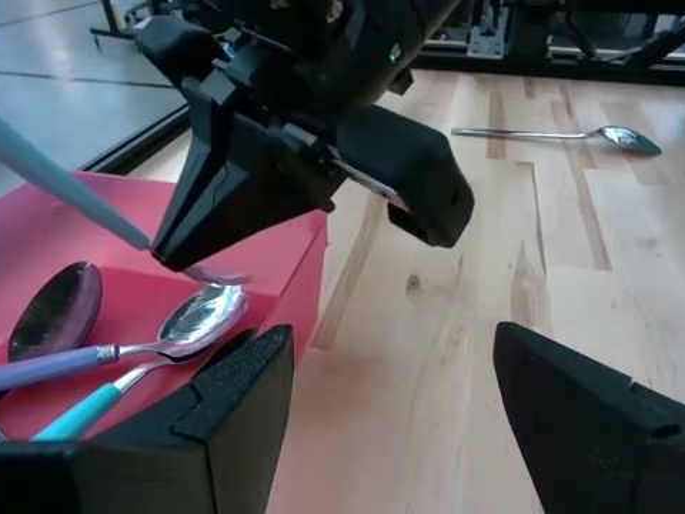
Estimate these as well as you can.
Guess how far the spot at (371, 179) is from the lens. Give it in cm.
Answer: Depth: 15.9 centimetres.
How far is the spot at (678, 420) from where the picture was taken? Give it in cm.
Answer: It's roughly 6.1 centimetres from the lens.
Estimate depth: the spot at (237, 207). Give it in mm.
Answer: Estimated at 194 millimetres.
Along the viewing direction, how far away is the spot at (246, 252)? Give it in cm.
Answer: It's 27.6 centimetres away.
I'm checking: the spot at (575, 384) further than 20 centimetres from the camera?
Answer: No.
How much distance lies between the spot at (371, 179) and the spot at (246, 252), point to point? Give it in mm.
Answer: Roughly 137 millimetres in a straight line.
